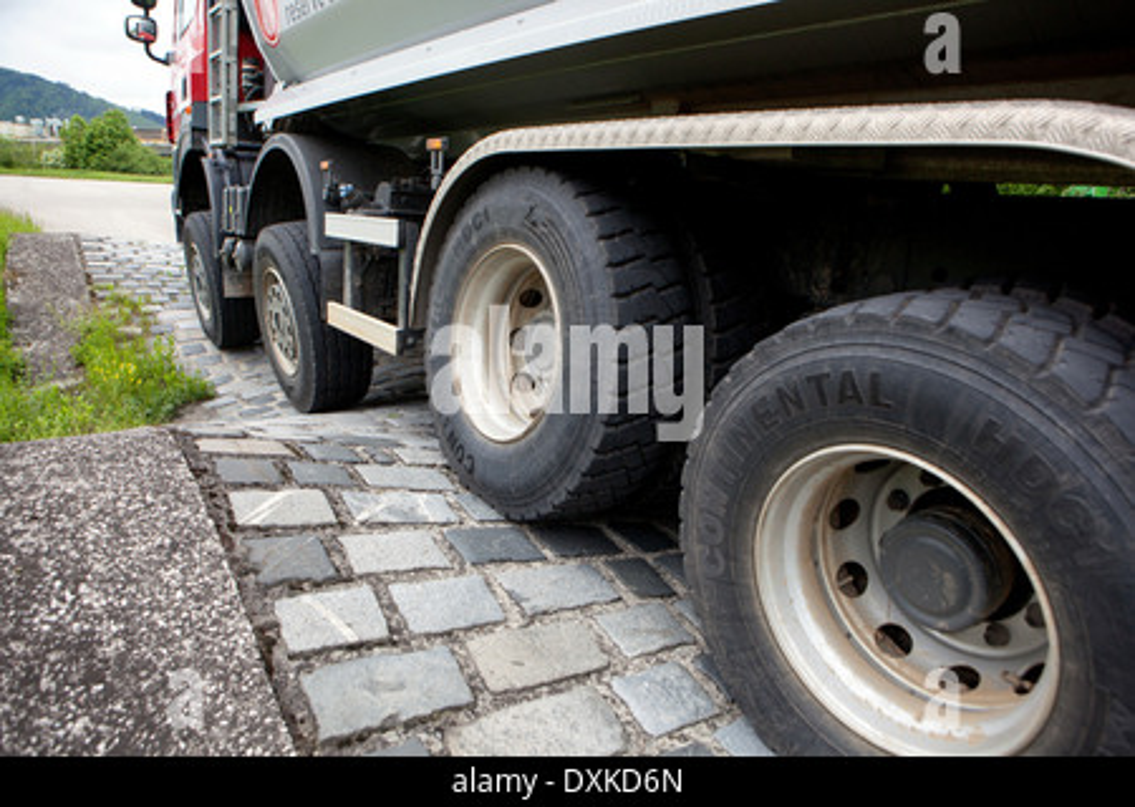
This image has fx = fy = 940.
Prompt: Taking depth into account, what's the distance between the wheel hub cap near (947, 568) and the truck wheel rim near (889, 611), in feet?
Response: 0.6 ft

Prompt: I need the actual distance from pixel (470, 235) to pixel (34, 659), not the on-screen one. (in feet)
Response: 4.7 ft

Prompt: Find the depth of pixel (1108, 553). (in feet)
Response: 4.2 ft

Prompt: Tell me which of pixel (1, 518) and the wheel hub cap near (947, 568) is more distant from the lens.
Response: Pixel (1, 518)

